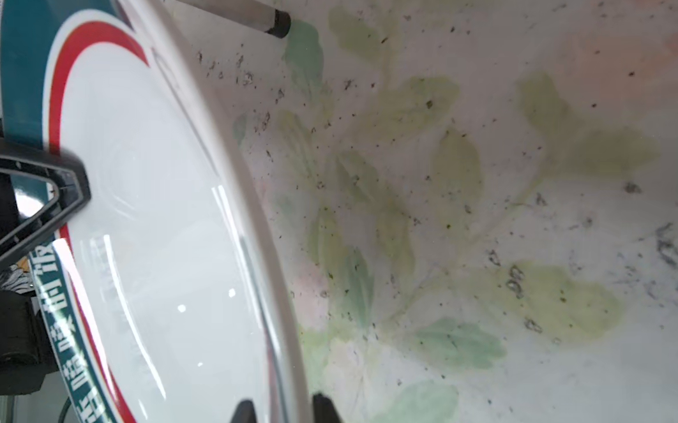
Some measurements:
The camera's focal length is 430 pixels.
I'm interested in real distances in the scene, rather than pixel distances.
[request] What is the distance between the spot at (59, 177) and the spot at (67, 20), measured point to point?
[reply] The distance from the spot at (59, 177) to the spot at (67, 20) is 6.8 cm.
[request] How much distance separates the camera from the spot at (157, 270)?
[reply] The spot at (157, 270) is at a depth of 15.8 cm.
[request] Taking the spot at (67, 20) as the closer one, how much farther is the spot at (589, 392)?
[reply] Behind the spot at (67, 20), at a greater camera distance, sits the spot at (589, 392), by 5.9 cm.
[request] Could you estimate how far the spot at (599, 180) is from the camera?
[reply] Measured from the camera, the spot at (599, 180) is 17.7 cm away.
